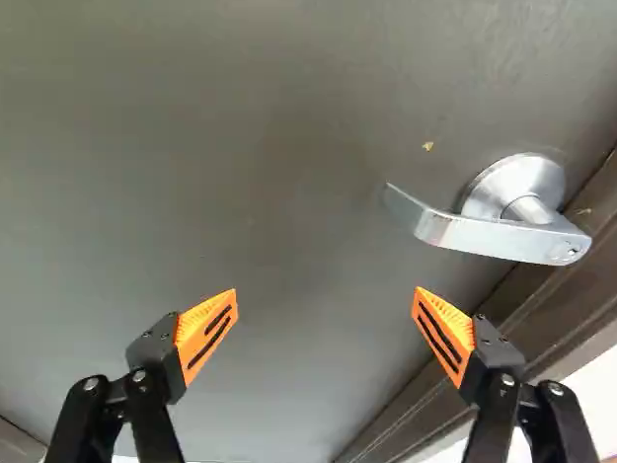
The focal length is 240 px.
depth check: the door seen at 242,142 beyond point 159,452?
yes
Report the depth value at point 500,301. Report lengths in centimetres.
About 25.5cm from the camera.
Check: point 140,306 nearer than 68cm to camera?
yes
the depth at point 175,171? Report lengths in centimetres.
Maybe 19.9cm.
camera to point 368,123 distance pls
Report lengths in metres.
It's roughly 0.176m from the lens.
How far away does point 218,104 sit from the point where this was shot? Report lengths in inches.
6.8in.
